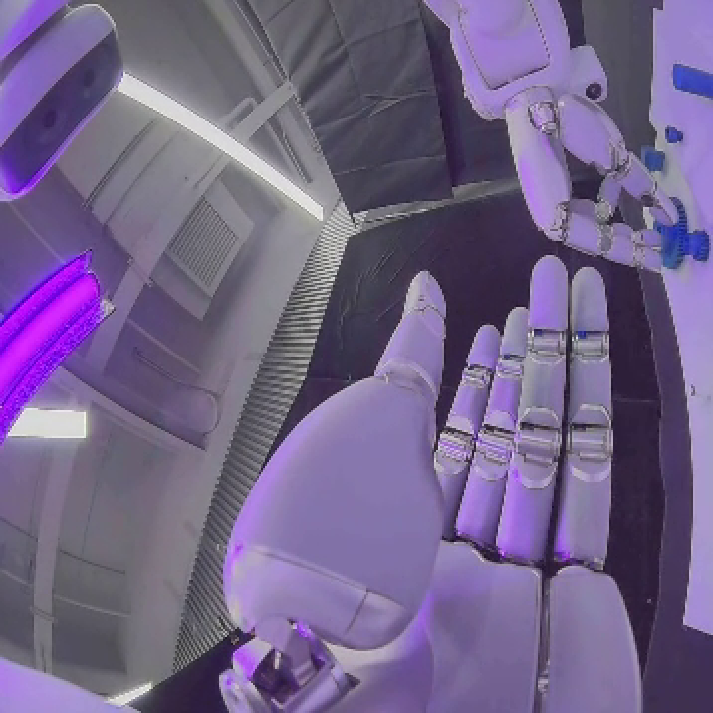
> Is the spot at [443, 124] more remote from the camera than the spot at [391, 210]?
A. No B. Yes
A
> From the camera's point of view, is the spot at [329, 200] or the spot at [273, 347] farther away?
A. the spot at [329, 200] B. the spot at [273, 347]
A
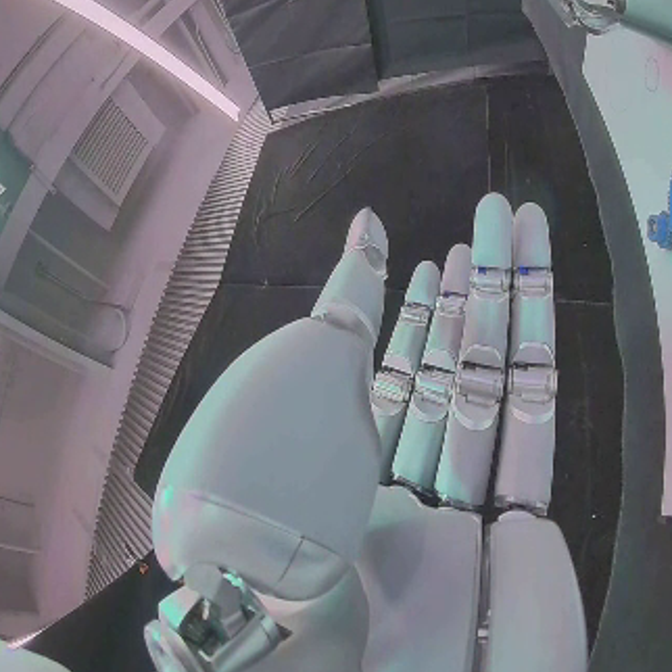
> Is the spot at [460, 224] more remote from the camera than the spot at [178, 207]?
A. Yes B. No
B
> From the camera's point of view, is the spot at [562, 251] or the spot at [337, 65] farther away?
A. the spot at [337, 65] B. the spot at [562, 251]
A
